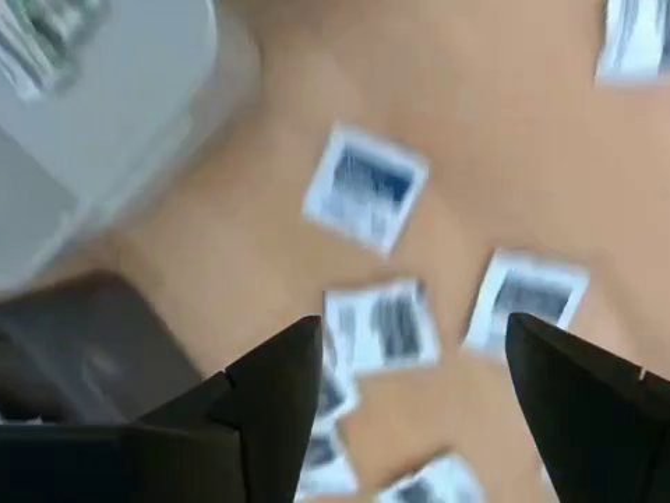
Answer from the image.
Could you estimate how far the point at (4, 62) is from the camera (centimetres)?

22.4 centimetres

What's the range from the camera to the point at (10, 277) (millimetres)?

171 millimetres

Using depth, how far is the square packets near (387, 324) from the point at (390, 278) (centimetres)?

2.5 centimetres

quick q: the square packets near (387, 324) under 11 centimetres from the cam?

no

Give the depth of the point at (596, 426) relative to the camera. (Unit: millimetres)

67 millimetres

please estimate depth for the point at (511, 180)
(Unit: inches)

8.3 inches

